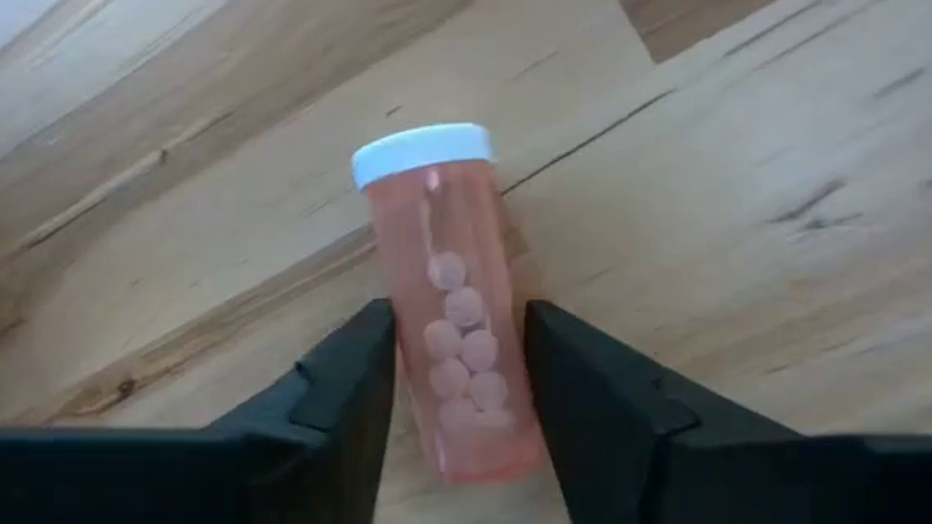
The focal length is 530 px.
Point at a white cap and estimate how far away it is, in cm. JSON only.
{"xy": [420, 155], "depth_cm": 8.9}
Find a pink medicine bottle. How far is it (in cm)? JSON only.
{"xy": [452, 296], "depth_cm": 8.9}
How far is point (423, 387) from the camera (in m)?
0.092
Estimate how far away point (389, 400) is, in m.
0.093
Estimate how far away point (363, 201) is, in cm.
11.1
